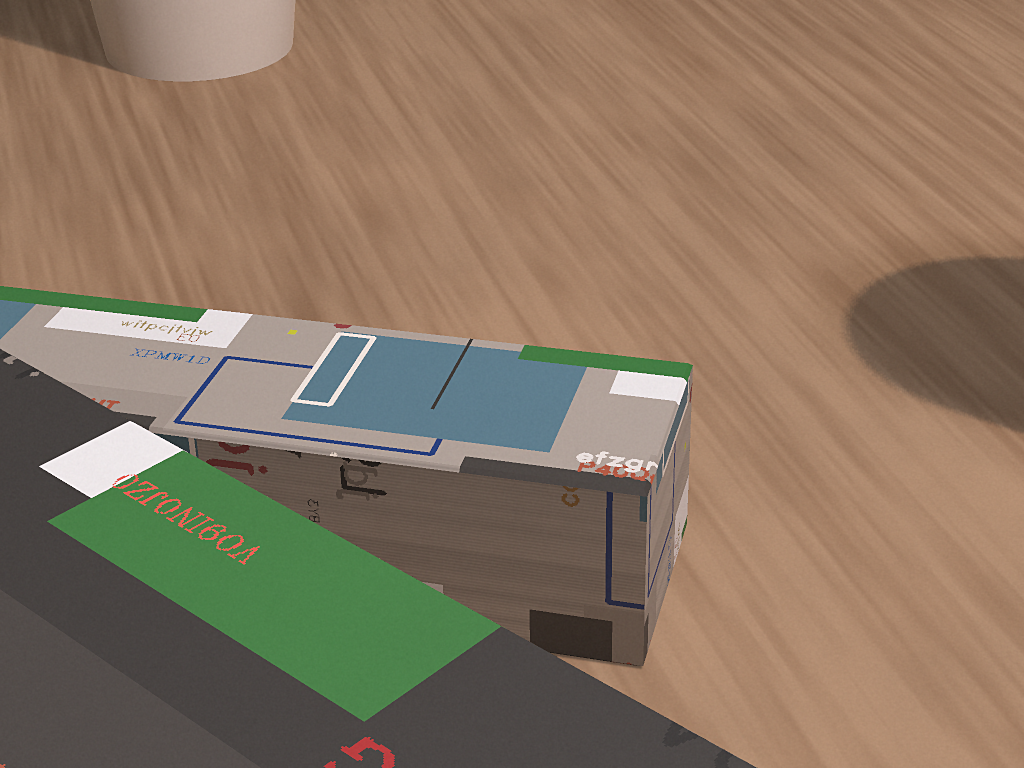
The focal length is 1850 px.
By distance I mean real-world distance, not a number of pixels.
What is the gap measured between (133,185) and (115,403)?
0.611ft

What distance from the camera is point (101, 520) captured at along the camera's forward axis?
21.8 centimetres

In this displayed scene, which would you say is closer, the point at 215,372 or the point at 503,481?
the point at 503,481

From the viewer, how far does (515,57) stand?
0.592m

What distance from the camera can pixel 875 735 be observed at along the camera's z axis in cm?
31.4

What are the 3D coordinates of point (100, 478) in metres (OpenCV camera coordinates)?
(-0.050, 0.012, 0.226)

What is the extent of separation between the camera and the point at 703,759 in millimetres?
181

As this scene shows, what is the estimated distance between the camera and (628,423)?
0.329 meters

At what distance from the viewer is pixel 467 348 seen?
35.4cm

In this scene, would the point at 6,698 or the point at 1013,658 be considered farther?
the point at 1013,658

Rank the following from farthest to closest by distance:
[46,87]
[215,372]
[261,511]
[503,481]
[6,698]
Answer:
[46,87] > [215,372] > [503,481] > [261,511] > [6,698]

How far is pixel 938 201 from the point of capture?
495 millimetres

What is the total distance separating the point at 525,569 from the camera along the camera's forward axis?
32.5 centimetres

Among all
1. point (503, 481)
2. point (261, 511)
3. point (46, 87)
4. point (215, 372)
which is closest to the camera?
point (261, 511)

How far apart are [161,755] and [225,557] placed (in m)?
0.033

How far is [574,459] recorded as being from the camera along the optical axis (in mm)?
320

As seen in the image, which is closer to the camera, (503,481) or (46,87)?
(503,481)

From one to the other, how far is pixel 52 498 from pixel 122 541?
1.4 cm

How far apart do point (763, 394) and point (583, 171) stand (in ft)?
0.415

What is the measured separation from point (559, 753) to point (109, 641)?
2.02 inches

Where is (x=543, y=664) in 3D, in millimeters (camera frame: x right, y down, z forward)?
(3, 29, 194)

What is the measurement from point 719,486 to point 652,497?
0.215 ft

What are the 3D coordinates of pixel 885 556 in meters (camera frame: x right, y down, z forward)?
(0.072, 0.033, 0.358)
